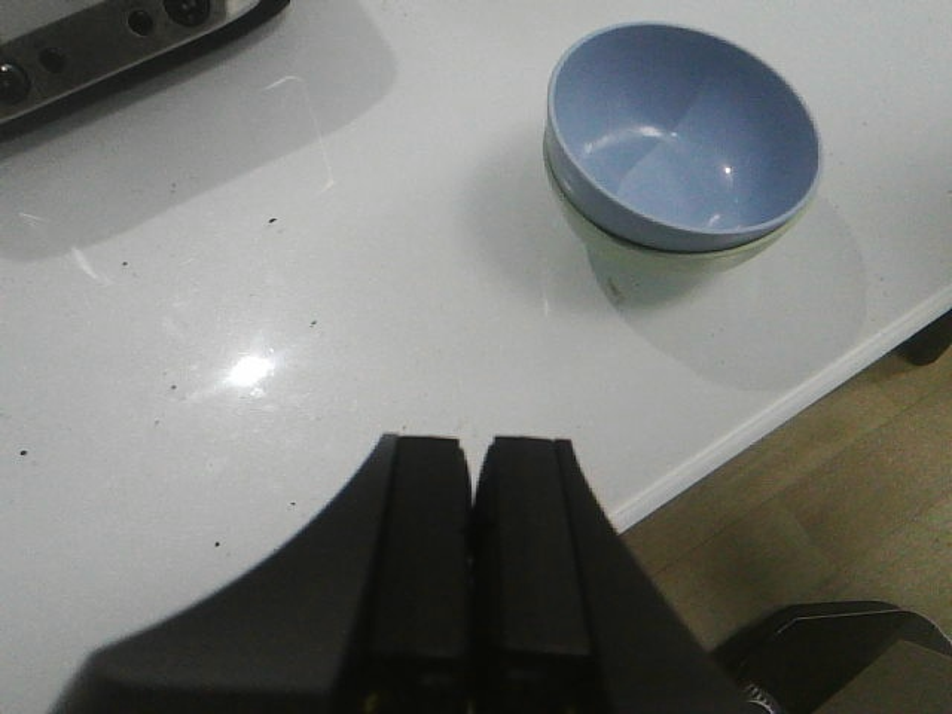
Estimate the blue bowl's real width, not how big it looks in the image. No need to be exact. 131 mm
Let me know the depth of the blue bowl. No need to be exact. 403 mm
